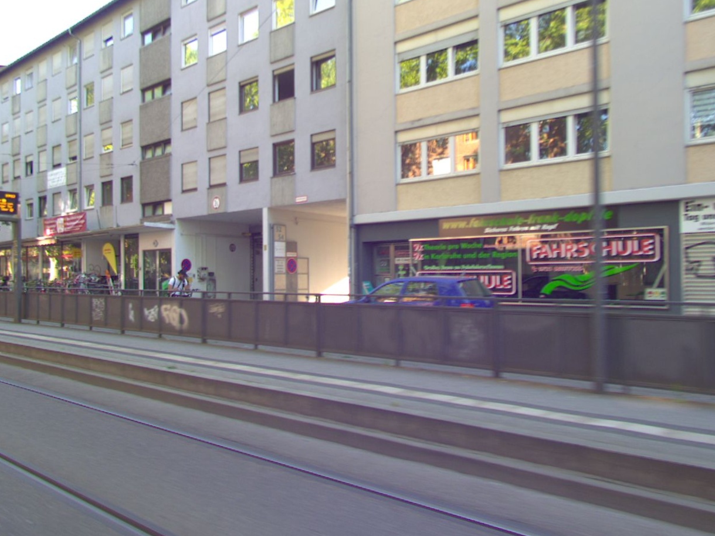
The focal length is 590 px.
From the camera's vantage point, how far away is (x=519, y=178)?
1631 centimetres

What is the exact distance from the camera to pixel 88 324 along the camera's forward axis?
13.2m

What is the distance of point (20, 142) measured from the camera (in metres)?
37.2

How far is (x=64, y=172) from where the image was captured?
33068 millimetres

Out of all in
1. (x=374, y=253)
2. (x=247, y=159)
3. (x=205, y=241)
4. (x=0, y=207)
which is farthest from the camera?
(x=205, y=241)

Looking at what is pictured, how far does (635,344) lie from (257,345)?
5.70 m

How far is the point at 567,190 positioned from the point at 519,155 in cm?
176

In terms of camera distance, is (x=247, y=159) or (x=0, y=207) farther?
(x=247, y=159)

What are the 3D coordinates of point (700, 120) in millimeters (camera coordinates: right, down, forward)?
(7794, -3274, 13923)

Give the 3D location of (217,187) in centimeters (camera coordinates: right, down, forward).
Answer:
(-603, -334, 2464)

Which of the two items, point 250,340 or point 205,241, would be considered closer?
point 250,340

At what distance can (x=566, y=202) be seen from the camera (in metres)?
15.4

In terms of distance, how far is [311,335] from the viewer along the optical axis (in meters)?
8.94

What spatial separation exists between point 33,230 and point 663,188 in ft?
115

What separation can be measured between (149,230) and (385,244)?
11.9 meters

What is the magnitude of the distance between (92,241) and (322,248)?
1499cm

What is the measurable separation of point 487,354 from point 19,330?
11636 mm

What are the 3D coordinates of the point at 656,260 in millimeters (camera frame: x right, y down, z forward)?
(8295, -198, 16927)

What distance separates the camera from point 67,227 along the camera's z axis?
30.1 metres

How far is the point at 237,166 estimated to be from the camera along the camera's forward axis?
2368cm

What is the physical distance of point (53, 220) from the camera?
112 feet

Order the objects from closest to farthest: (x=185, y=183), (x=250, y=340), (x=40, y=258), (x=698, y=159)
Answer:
(x=250, y=340) → (x=698, y=159) → (x=185, y=183) → (x=40, y=258)

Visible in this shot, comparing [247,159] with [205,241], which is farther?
[205,241]
